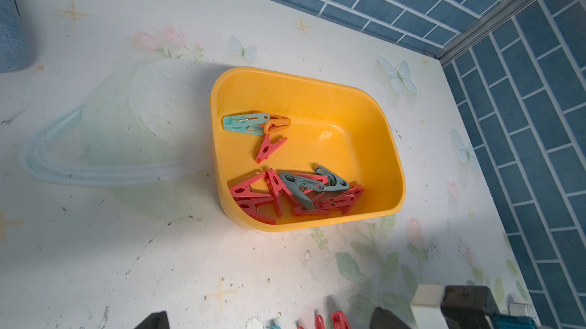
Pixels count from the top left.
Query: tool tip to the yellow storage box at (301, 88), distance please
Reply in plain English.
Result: Straight-line range from the fingertips to the yellow storage box at (301, 88): 25.3 cm.
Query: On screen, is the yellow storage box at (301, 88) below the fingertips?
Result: No.
